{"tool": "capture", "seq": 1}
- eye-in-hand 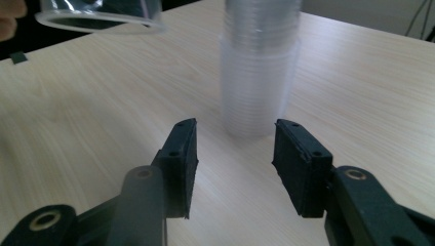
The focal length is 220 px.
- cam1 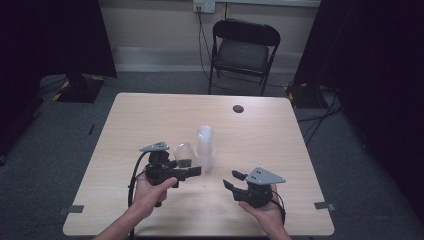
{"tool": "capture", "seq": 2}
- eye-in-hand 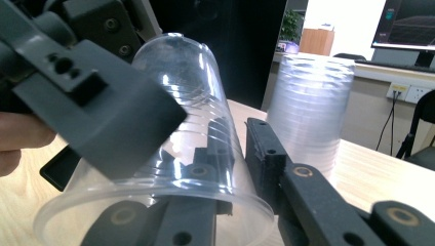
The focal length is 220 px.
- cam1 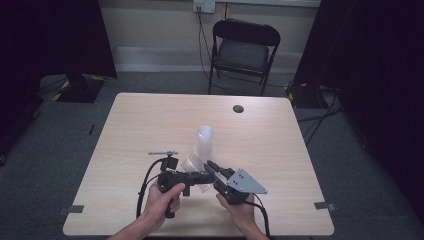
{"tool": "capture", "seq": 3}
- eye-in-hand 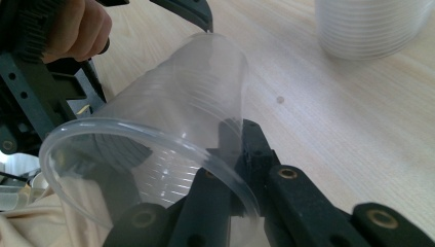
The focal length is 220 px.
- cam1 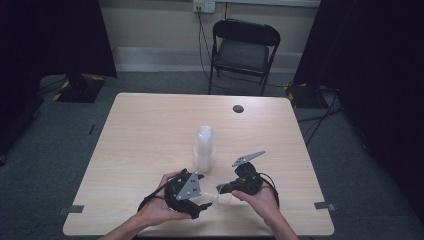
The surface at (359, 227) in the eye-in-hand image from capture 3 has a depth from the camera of five centimetres.
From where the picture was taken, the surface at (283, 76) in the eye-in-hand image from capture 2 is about sixteen centimetres away.
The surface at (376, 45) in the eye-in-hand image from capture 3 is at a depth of fifteen centimetres.
